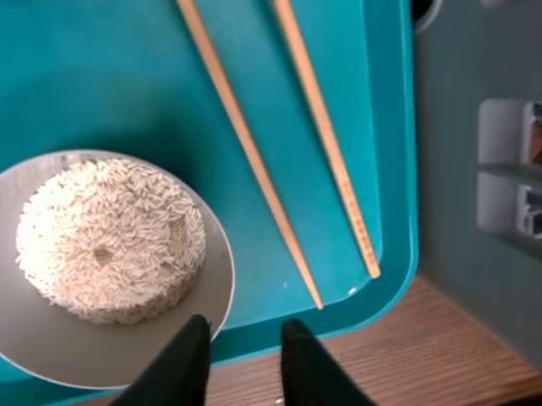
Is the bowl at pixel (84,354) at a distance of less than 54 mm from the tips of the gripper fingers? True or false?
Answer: False
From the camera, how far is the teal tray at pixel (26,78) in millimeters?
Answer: 173
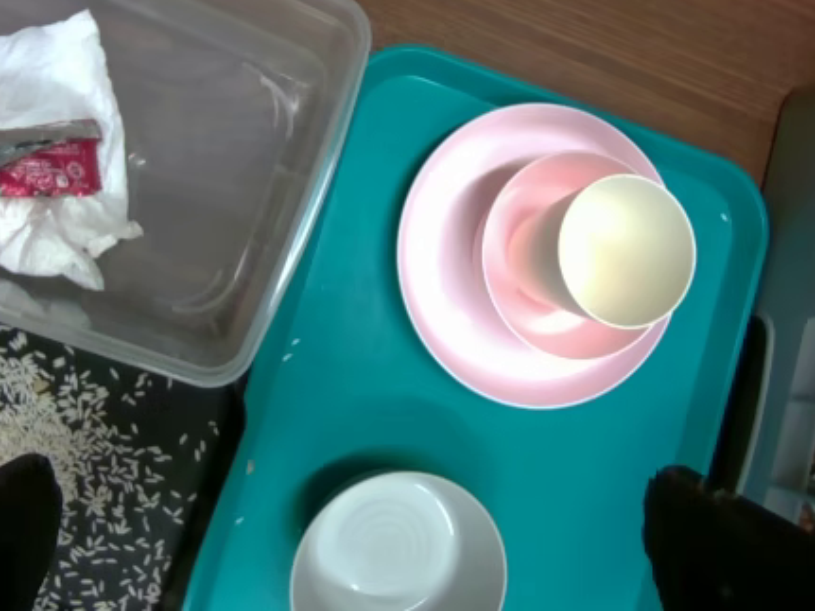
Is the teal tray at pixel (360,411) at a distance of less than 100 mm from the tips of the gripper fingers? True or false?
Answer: False
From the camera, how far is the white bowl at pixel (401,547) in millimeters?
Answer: 374
